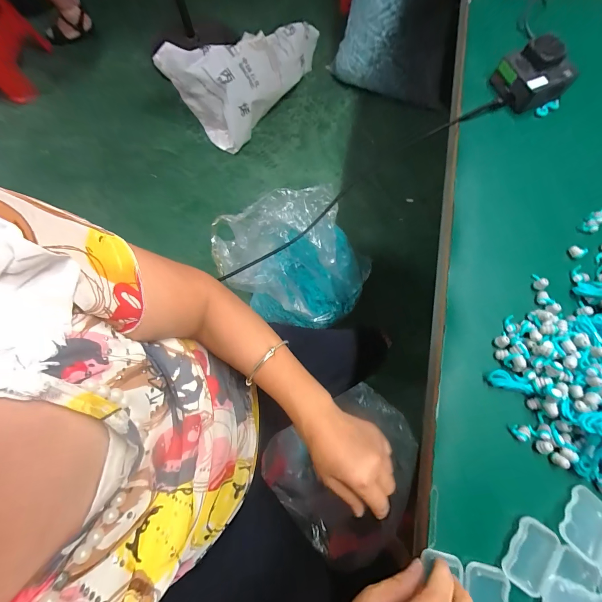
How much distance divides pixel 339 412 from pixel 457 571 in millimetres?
167

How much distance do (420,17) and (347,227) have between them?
0.752 metres

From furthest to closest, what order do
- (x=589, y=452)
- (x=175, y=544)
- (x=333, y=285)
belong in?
(x=333, y=285) → (x=589, y=452) → (x=175, y=544)

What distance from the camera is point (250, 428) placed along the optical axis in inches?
14.99

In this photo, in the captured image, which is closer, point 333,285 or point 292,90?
point 333,285

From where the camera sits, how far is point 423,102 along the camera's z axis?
1.376 meters

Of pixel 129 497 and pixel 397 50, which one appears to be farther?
pixel 397 50

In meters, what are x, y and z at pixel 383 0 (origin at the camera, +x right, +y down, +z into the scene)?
(0.288, -1.046, 1.019)

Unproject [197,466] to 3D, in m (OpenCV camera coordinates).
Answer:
(-0.102, 0.163, 0.289)

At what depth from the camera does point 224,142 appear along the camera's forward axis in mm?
1409

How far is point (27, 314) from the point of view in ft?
0.530

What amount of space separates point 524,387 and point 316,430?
221 mm

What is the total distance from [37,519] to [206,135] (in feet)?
5.252

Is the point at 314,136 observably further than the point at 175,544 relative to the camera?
Yes

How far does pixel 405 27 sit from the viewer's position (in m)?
1.075

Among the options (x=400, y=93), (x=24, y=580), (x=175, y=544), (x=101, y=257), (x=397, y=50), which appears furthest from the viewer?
(x=400, y=93)

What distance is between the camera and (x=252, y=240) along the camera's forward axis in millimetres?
720

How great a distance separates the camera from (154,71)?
4.331 ft

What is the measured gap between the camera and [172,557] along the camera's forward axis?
0.251 metres

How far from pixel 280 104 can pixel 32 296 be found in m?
1.621

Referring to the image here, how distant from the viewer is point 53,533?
17.0cm

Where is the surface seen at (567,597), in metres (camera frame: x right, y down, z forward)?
(0.228, 0.254, 0.251)

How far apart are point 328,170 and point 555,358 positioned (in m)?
1.224
